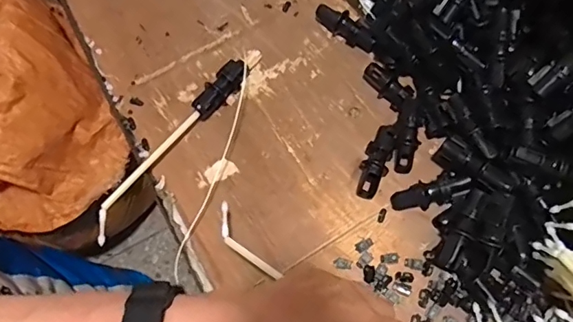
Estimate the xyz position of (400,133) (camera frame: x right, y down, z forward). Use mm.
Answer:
(102, -25, 430)

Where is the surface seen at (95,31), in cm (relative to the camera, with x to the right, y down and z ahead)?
(-19.3, -13.1, 51.6)

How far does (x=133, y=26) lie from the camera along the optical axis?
51.1 centimetres

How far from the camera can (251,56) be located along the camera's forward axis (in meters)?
0.48

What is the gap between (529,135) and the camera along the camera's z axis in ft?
1.25

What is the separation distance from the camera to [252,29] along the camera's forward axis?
19.84 inches

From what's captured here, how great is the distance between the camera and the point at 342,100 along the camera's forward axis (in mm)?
472

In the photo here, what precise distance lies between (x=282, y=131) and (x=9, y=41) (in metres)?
0.43

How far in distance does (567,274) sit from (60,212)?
666mm

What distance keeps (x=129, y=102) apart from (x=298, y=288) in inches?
10.80

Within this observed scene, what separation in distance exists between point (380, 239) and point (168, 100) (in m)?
0.24

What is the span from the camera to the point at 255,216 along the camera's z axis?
0.43 meters

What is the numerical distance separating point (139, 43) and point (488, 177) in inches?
14.06

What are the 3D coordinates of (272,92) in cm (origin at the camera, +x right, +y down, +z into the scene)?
(-1.3, -6.6, 47.9)

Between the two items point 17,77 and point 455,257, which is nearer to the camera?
point 455,257

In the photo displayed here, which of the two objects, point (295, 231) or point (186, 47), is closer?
point (295, 231)

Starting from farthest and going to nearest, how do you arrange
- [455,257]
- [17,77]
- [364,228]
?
[17,77] → [364,228] → [455,257]

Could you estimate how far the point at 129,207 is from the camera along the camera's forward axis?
911 mm

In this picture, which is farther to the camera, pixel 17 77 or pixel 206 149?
pixel 17 77

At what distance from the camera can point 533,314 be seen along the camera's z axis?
380mm

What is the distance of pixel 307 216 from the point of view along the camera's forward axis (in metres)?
0.43

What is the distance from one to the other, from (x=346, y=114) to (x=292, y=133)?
55 mm

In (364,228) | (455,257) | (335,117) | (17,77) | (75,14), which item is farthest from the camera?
(17,77)
